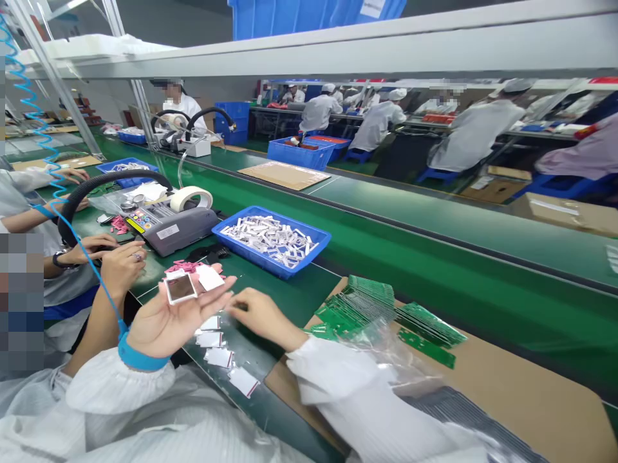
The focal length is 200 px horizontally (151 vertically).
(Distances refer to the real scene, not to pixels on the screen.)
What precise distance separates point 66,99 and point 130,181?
2.013 feet

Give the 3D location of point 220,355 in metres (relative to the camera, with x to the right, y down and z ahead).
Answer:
(-0.138, 0.271, 0.306)

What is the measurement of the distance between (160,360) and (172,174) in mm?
1600

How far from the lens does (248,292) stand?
0.35m

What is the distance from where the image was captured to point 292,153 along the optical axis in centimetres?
203.0

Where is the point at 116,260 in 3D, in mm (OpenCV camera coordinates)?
(-336, 72, 271)

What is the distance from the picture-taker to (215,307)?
0.21 metres

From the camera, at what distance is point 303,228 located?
1.853ft

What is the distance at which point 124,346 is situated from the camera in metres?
0.17

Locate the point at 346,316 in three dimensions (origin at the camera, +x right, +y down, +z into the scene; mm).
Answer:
(61, 208, 424)

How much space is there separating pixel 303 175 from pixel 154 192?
70.4 cm

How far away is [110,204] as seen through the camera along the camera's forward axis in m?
0.51

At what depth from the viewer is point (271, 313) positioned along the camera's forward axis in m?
0.31

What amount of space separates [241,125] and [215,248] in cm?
423.3

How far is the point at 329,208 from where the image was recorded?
803 millimetres

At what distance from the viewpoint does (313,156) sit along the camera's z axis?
1.98 meters
